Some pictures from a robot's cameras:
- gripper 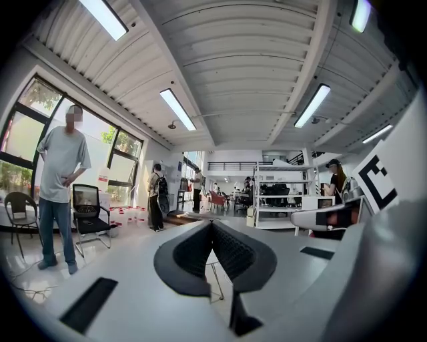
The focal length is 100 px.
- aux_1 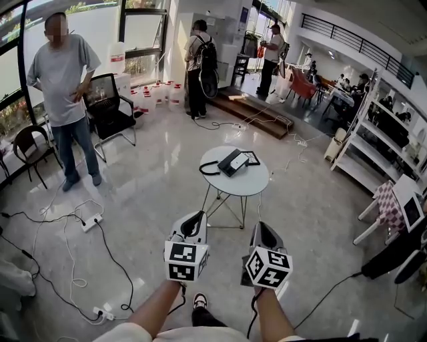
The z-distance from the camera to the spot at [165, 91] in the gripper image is 4.0 feet.
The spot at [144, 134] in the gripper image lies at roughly 9.0 feet from the camera.
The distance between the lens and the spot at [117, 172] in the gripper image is 7.3 feet.
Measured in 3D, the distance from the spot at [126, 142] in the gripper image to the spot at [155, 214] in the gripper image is 7.5 feet.
